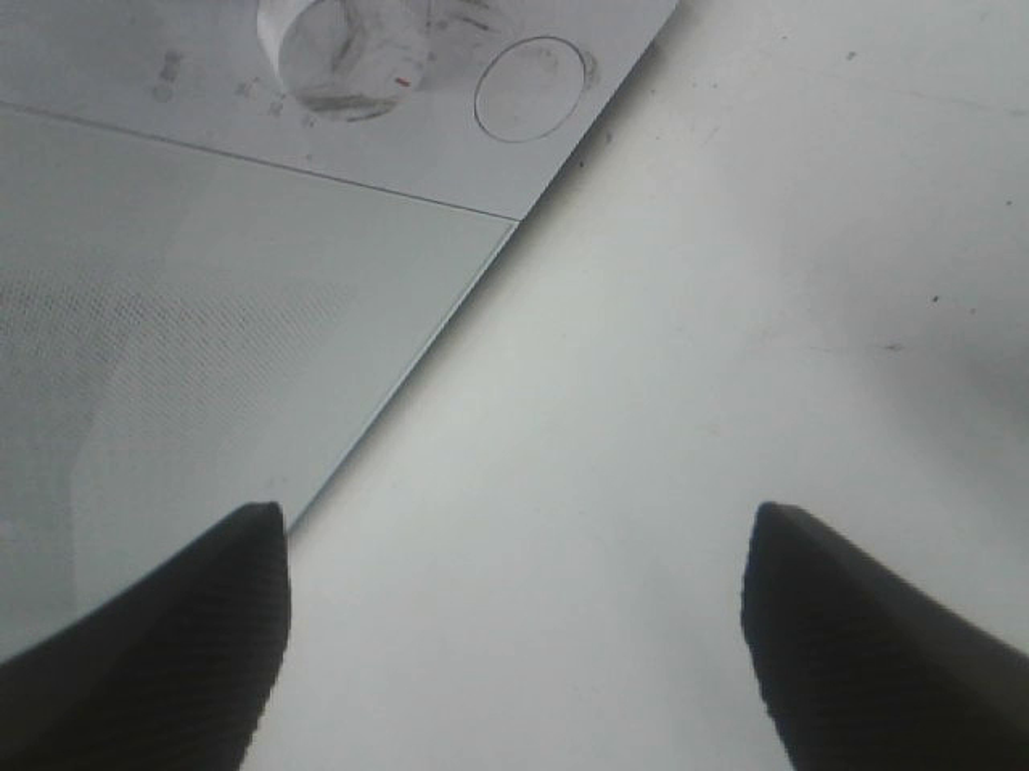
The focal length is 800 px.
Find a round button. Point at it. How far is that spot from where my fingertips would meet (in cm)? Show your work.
Where the fingertips would meet: pixel (515, 562), depth ≈ 12.0 cm
Round button: pixel (531, 89), depth ≈ 23.9 cm
Ahead = object depth - fingertip depth = 23.9 - 12.0 = 11.9 cm
Right of the fingertips ≈ 0.5 cm
Down from the fingertips ≈ -11.0 cm
Straight-line distance = √(ahead² + right² + down²) = √(11.9² + 0.5² + (-11.0)²) = 16.2 cm
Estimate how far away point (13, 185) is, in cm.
20.3
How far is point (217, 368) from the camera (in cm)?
28.9
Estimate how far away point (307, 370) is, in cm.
30.8
